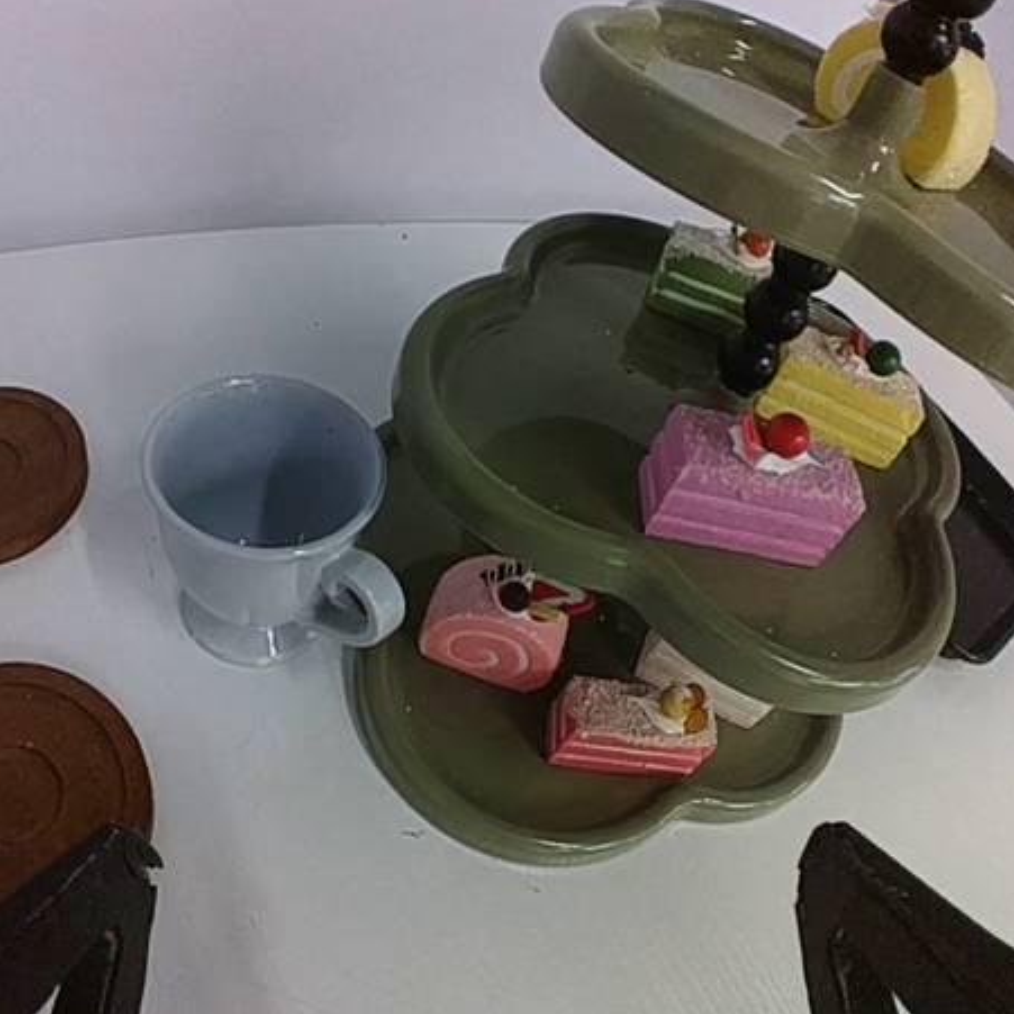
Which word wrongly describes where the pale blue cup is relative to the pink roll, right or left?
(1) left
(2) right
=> 2
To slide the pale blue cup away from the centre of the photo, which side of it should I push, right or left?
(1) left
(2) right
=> 2
